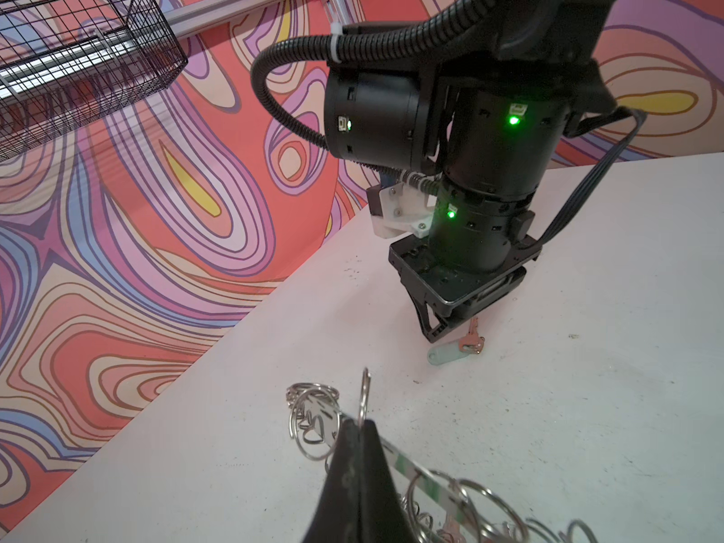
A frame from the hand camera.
[request] Figure out whether the spot at pixel 532,334 or the spot at pixel 622,345 is nearer the camera.
[reply] the spot at pixel 622,345
[request] Please determine how far apart the spot at pixel 50,83 and the spot at pixel 622,345 are. Measure in inches. Roughly is fine.
[reply] 29 inches
[request] What's the camera's distance to the spot at pixel 142,338? Measure in inches. Roughly is fine.
[reply] 22 inches
[request] Could you estimate how much farther the spot at pixel 50,83 is from the camera than the spot at pixel 679,477? Measure in inches. Roughly is fine.
[reply] 8 inches
[request] Please tell me the depth of the spot at pixel 282,168 as seen from the camera. Measure in inches. Roughly is fine.
[reply] 26 inches
[request] please estimate depth for the spot at pixel 190,283
Measure in inches. Roughly is fine.
[reply] 23 inches
